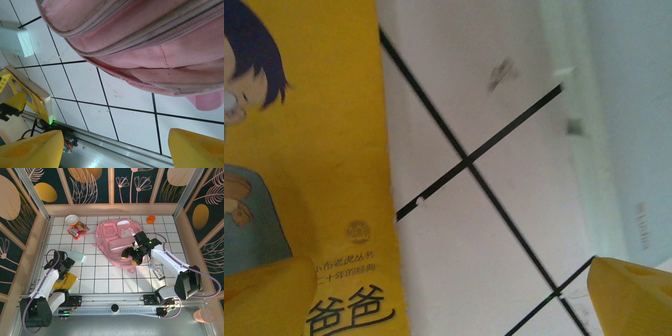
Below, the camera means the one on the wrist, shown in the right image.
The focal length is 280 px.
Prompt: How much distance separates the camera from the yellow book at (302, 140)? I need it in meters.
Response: 0.101

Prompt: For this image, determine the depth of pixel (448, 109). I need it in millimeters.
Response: 125

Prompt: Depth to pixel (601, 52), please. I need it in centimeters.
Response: 13.9

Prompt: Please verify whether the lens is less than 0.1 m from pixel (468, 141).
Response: Nope.

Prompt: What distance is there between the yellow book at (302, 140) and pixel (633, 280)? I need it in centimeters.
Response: 11.4

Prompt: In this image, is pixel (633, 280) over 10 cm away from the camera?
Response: Nope.

